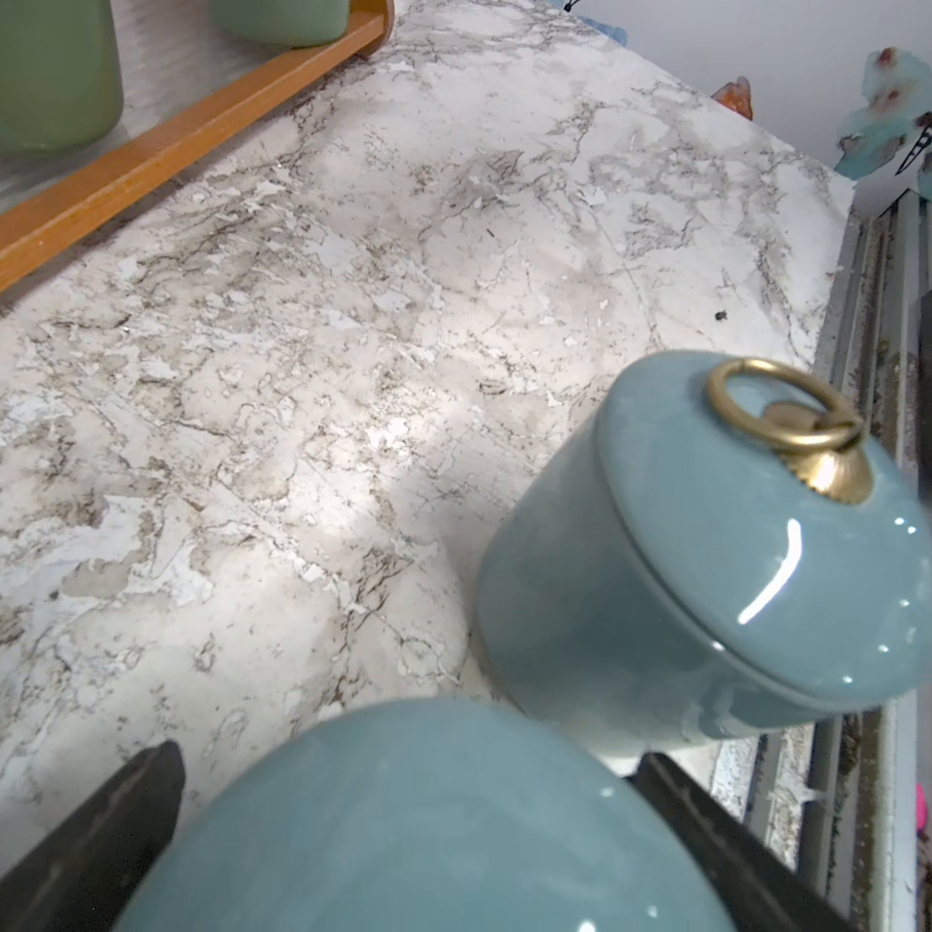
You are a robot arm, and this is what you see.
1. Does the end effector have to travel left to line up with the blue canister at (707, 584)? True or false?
false
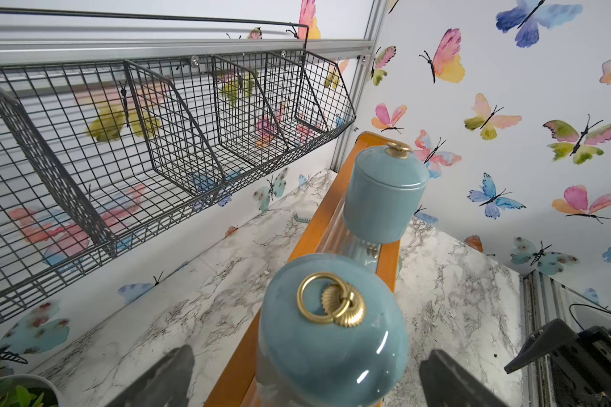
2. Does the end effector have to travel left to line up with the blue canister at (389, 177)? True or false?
false
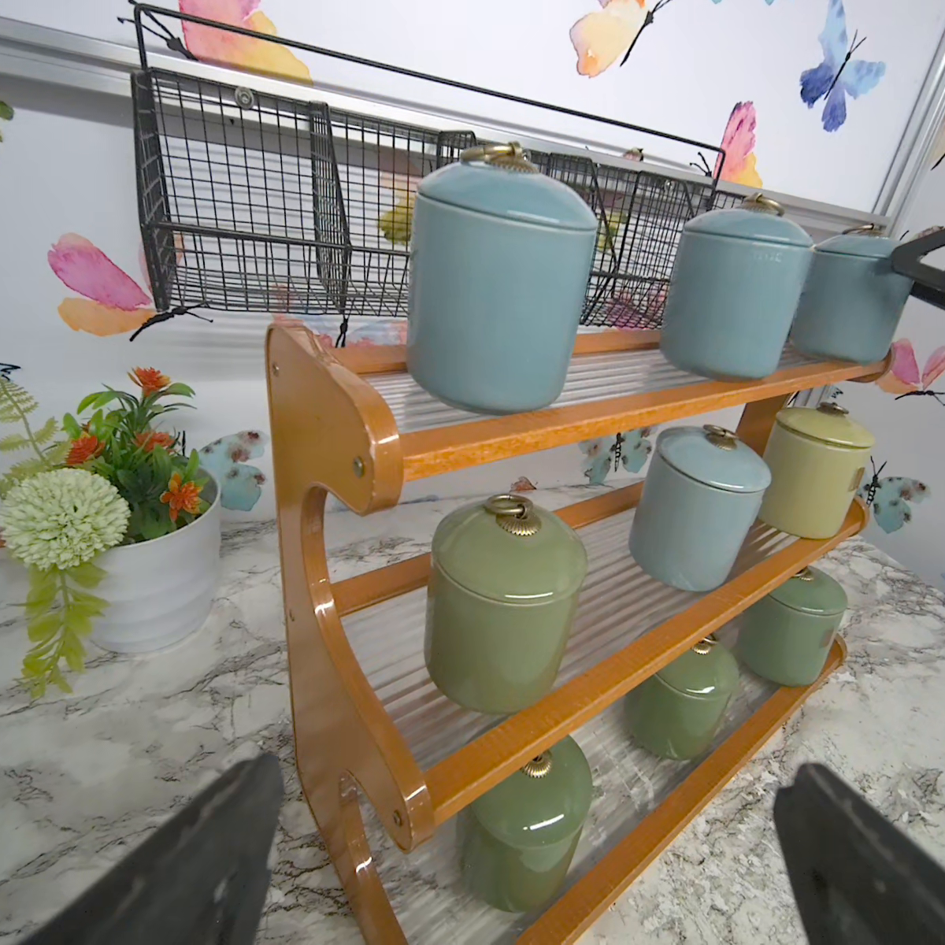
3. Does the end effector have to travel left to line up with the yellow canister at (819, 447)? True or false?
false
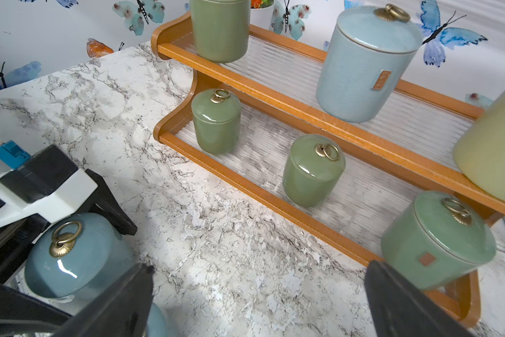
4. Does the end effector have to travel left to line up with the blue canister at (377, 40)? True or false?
false
